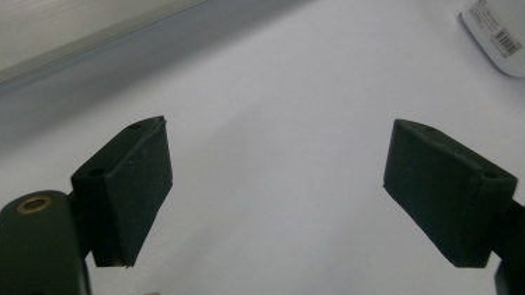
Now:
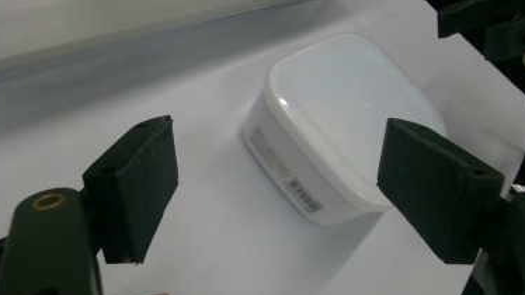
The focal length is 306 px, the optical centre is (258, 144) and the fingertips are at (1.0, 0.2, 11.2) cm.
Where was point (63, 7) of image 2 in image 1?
[72, 3]
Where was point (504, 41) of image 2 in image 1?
out of view
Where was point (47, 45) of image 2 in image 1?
[60, 43]
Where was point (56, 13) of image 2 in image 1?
[66, 10]
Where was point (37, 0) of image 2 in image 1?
out of view
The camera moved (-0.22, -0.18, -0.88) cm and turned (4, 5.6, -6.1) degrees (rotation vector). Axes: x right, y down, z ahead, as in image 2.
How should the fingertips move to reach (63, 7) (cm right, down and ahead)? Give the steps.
In image 1: (72, 3)
Lens distortion: small
With the camera's turn undone = (72, 3) rotated by (-4, -5.6, 6.1) degrees = (51, -1)
Shift in x = 51 - 63 = -12 px
Pixels from centre = 51 - 258 = -207 px
Depth = (focal length * move right - pixels from centre * move ahead) / shift = (306 * (-0.22) - (-207) * (-0.88)) / (-12) = (-67.32 - 182.16) / (-12) = -249.48 / (-12) = 20.8 cm
Right of the camera: about -13.4 cm
Down from the camera: about -9.4 cm
Offset = (right, down, depth) - fingertips = (-13.4, -9.4, 20.8) - (1.0, 0.2, 11.2) = (-14.4, -9.6, 9.6) cm
If I closed now, would that point be between the fingertips? no
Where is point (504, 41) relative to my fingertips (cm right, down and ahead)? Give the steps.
In image 1: out of view, so can't triangulate
Depth: about 21.5 cm
Right of the camera: about 17.5 cm
Down from the camera: about -7.4 cm
Offset = (right, down, depth) - fingertips = (17.5, -7.4, 21.5) - (1.0, 0.2, 11.2) = (16.5, -7.6, 10.3) cm
If I closed now, would that point be between the fingertips? no
